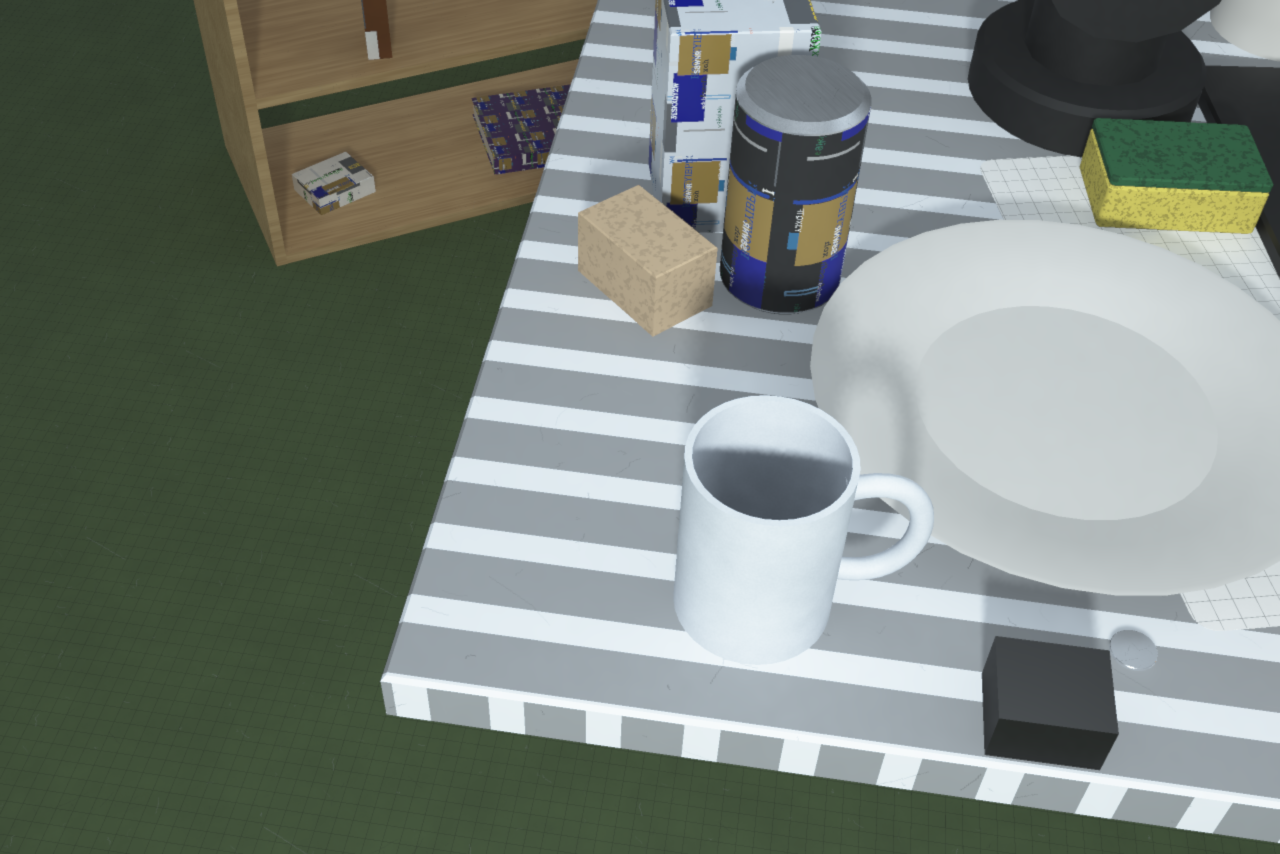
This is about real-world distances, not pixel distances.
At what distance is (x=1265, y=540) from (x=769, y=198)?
27.9cm

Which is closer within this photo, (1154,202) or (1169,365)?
(1169,365)

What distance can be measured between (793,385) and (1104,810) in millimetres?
252

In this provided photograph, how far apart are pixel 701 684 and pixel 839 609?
0.074 metres

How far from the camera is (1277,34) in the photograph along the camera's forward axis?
93.6 centimetres

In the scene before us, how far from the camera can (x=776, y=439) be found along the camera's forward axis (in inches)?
23.66

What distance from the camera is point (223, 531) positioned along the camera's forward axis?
151.5 centimetres

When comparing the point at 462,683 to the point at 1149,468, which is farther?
the point at 1149,468

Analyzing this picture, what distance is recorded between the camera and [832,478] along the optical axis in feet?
1.944

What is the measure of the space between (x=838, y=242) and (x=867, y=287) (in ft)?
0.109

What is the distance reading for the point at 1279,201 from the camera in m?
0.822

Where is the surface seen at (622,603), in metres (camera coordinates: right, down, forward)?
(-0.008, 0.078, 0.627)

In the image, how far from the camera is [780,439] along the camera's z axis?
60.0cm

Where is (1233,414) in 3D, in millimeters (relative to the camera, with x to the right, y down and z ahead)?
(296, -6, 709)

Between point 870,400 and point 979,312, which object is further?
point 979,312

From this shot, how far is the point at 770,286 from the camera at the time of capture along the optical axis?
0.742 meters

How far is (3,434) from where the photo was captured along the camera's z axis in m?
1.600
